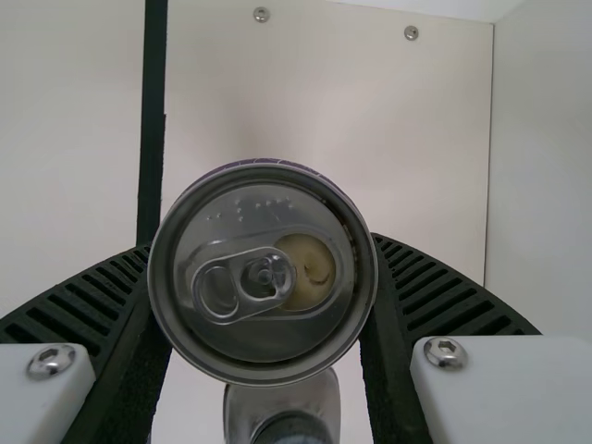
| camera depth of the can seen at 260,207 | 8.9 centimetres. |
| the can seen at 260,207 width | 5.4 centimetres. |
